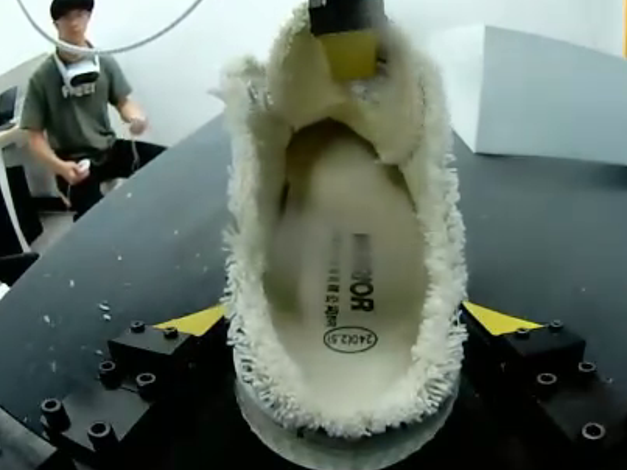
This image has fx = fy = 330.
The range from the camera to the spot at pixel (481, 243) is 18 centimetres.
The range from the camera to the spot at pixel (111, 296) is 15 centimetres.
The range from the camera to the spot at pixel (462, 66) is 34 centimetres.
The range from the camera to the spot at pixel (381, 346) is 10 centimetres.
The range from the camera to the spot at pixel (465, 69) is 33 centimetres.
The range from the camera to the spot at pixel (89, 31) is 126 centimetres.
